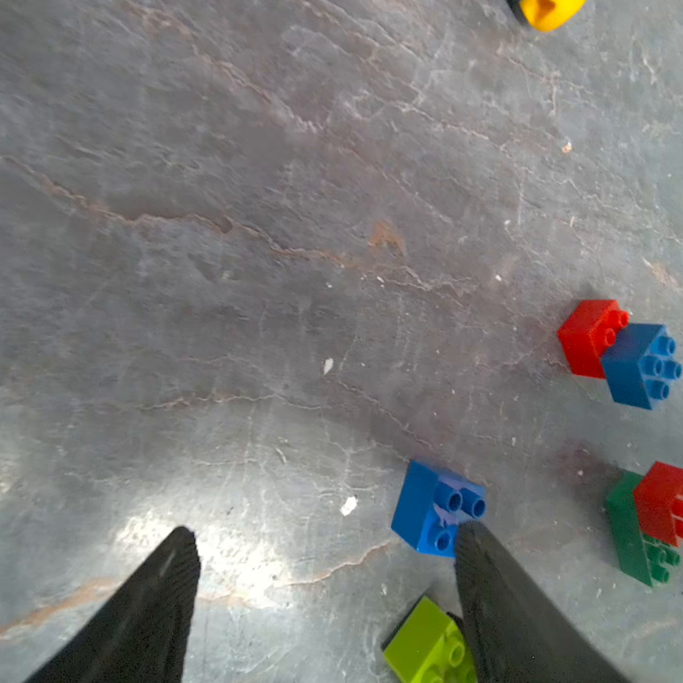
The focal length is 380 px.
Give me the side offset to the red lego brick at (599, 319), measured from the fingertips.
Right 15.7 centimeters
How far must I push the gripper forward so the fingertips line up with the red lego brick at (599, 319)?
13.3 centimeters
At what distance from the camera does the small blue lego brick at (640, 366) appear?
19.9 centimeters
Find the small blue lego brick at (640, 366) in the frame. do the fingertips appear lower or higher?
Lower
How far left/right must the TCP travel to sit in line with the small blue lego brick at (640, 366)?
Right 16.6 centimeters
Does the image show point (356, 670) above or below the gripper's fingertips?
Below
